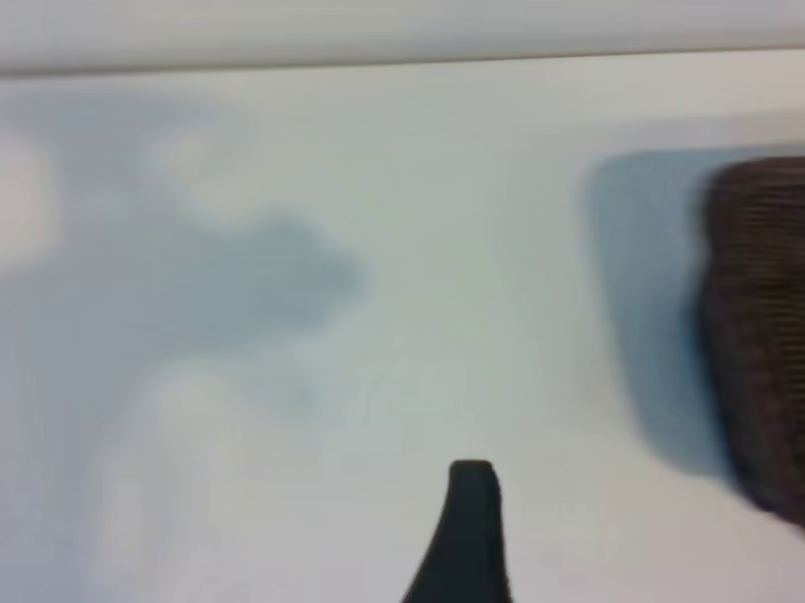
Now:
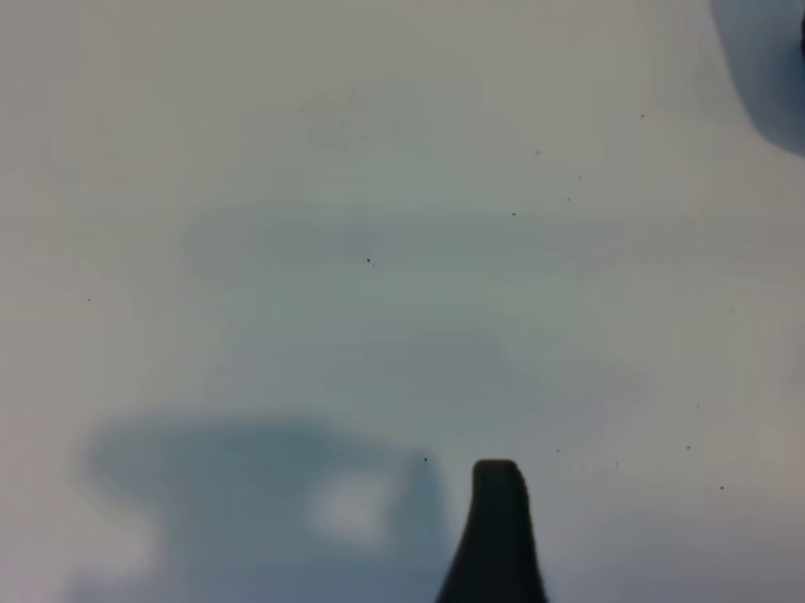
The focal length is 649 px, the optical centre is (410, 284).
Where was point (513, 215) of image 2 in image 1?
out of view
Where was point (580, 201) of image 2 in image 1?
out of view
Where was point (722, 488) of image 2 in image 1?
out of view
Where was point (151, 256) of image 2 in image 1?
out of view
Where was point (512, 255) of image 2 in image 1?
out of view
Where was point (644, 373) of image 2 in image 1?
out of view
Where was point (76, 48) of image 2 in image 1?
out of view
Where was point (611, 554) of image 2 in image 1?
out of view
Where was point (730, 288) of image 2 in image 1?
out of view
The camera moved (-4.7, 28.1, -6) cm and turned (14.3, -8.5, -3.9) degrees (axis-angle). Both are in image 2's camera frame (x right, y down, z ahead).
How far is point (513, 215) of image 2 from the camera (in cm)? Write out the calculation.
Match in image 1: out of view, so can't triangulate
Estimated depth ≈ 30.1 cm
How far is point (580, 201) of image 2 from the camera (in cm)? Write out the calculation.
Match in image 1: out of view, so can't triangulate
Estimated depth ≈ 30.5 cm
